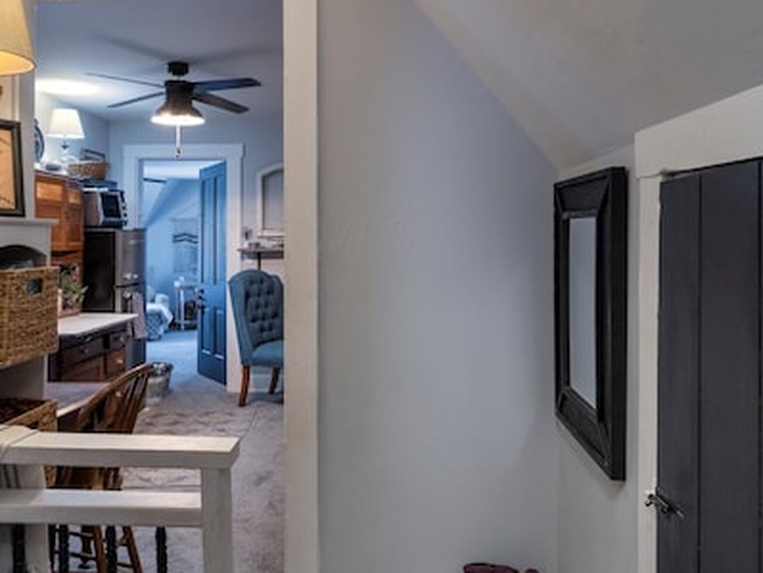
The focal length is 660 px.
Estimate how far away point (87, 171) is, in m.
4.99
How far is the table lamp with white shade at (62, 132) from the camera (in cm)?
455.9
